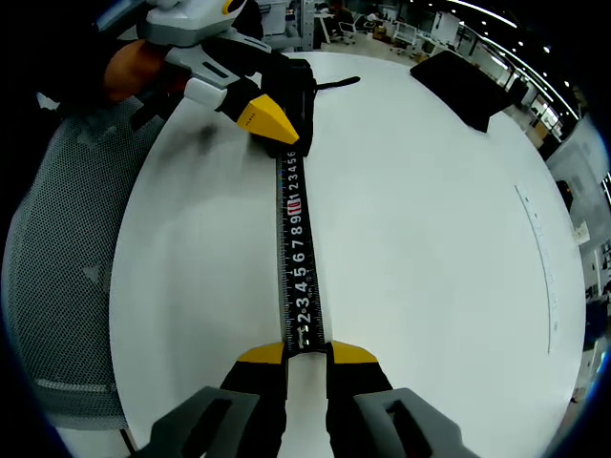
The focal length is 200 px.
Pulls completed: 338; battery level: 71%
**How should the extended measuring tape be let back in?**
Slowly, keeping hold of its end

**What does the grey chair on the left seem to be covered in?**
Mesh fabric

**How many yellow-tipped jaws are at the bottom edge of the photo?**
There are two yellow-tipped jaws at the bottom edge.

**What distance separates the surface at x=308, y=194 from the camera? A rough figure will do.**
~167 mm

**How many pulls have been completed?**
338 pulls have been completed.

